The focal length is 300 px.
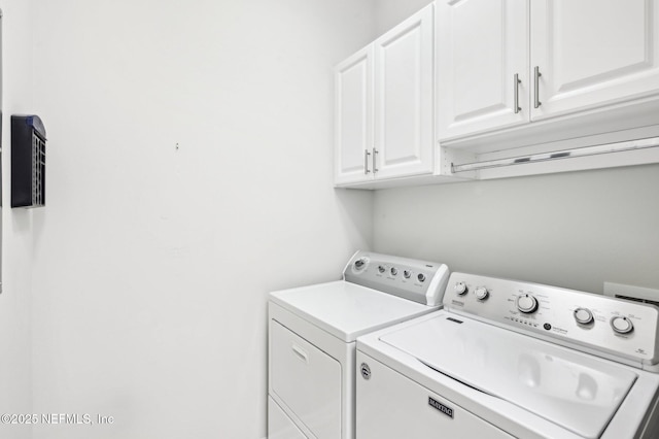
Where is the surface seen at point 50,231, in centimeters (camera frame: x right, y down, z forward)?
(-112, 5, 121)

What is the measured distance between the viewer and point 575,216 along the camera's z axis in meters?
1.21

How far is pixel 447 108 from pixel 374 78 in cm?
53

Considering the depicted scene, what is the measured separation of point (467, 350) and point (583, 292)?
0.52 metres

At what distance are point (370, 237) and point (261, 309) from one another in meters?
0.93

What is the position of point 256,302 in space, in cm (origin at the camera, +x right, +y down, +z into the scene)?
(-40, 46, 167)

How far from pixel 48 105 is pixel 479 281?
75.4 inches

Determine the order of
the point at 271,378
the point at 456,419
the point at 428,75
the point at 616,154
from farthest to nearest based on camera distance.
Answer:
the point at 271,378
the point at 428,75
the point at 616,154
the point at 456,419

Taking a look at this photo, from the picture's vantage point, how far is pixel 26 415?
1.08m

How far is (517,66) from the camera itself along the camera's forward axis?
3.44 feet

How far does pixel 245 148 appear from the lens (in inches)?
64.2

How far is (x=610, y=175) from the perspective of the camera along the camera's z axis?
3.67ft

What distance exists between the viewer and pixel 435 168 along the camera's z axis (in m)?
1.33

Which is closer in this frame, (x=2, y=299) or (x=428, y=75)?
(x=2, y=299)

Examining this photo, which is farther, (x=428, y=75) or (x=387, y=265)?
(x=387, y=265)

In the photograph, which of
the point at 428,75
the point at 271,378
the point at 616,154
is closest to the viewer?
the point at 616,154

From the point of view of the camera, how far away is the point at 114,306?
1.32m

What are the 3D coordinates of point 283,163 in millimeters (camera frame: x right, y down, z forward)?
(-270, -331, 1762)

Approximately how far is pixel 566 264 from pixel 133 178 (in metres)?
1.91

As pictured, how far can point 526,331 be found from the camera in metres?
1.08

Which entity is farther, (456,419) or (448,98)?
(448,98)

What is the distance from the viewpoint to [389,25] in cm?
201

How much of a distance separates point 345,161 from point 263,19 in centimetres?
91
